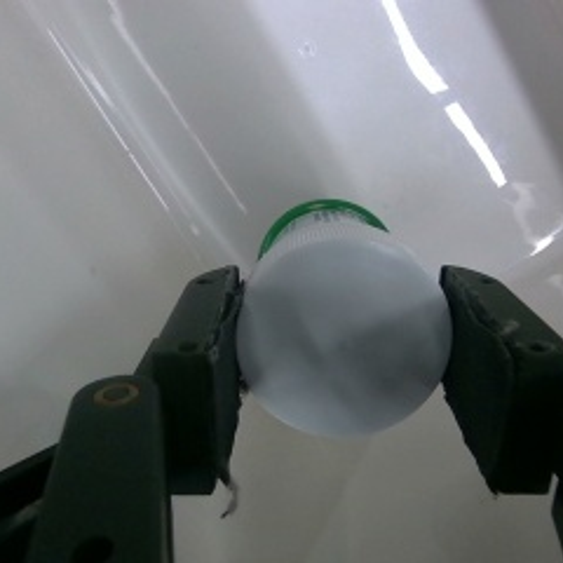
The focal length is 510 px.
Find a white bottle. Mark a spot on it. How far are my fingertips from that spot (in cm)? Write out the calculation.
Where the fingertips would meet: pixel (339, 310), depth ≈ 11.2 cm
White bottle: pixel (343, 336), depth ≈ 8.7 cm
Ahead = object depth - fingertip depth = 8.7 - 11.2 = -2.5 cm
Right of the fingertips ≈ -0.1 cm
Down from the fingertips ≈ 0.3 cm
Straight-line distance = √(ahead² + right² + down²) = √((-2.5)² + (-0.1)² + 0.3²) = 2.5 cm
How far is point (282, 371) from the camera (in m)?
0.088
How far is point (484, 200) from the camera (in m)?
0.184
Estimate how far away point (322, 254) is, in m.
0.085
